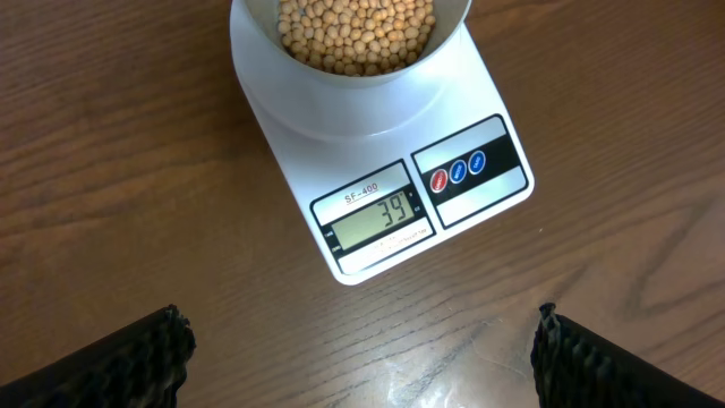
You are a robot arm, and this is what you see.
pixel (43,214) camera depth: 243 mm
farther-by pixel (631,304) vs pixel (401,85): 44 mm
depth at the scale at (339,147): 235 mm
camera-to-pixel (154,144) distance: 251 mm
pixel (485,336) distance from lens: 260 mm
